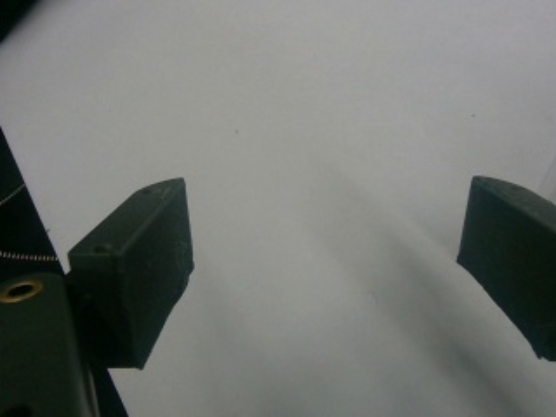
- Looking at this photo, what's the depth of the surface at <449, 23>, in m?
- 0.179 m
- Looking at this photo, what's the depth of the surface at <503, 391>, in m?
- 0.112 m
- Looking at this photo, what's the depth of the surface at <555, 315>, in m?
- 0.068 m
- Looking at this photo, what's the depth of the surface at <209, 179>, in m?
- 0.190 m
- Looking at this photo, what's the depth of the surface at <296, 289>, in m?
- 0.150 m
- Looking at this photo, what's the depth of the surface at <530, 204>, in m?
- 0.079 m
